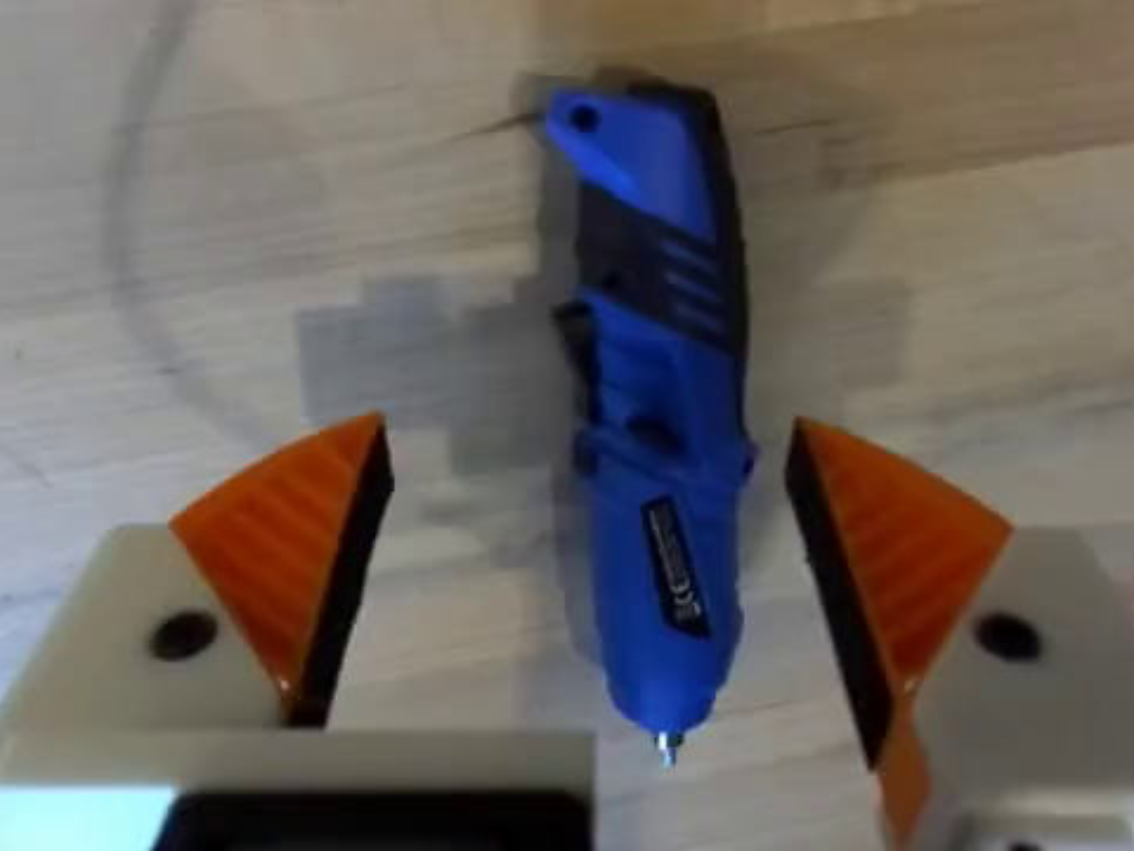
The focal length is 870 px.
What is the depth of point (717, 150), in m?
0.216
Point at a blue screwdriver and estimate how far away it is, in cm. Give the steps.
Pixel: (650, 322)
Endpoints: (580, 427), (743, 419)
Size in the image = √((743 − 580)² + (427 − 419)²) = 163 px
Physical size ≈ 4.6 cm
Distance = focal length × physical size ÷ size in the image = 870 × 4.6 ÷ 163 = 24.6 cm
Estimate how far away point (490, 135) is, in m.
0.236
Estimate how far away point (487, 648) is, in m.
0.303
